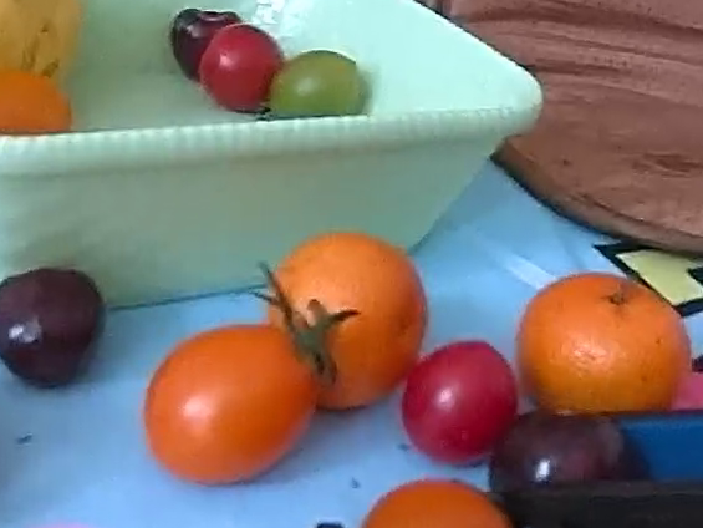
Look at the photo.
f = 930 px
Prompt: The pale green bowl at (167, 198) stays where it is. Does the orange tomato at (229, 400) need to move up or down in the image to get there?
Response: up

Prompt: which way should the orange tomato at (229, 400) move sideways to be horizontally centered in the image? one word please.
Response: right

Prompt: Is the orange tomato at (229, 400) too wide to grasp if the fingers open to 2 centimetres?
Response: yes

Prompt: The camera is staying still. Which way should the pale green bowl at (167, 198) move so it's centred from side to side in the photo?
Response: right

